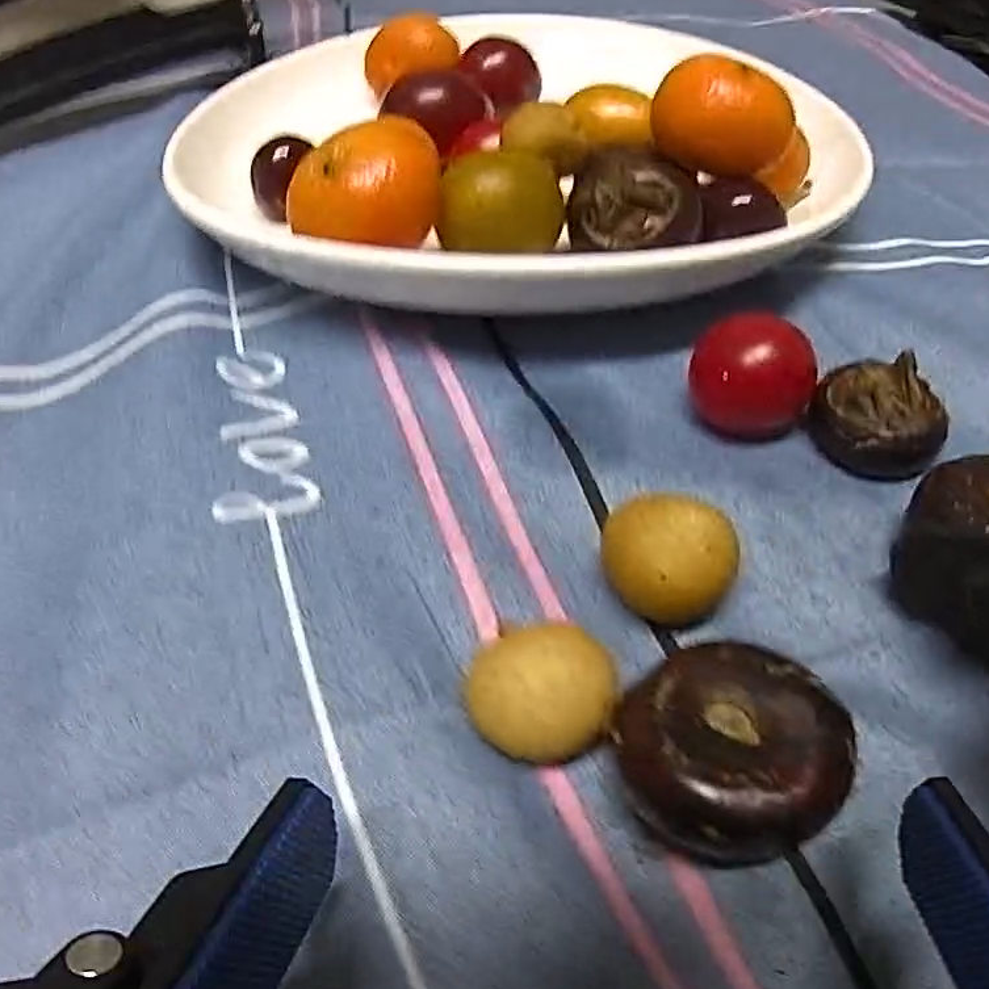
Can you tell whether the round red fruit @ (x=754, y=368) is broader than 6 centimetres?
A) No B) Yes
A) No
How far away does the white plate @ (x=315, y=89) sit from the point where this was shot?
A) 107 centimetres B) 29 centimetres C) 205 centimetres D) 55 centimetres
B) 29 centimetres
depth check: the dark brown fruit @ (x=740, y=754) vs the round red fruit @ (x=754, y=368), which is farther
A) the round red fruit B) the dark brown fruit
A) the round red fruit
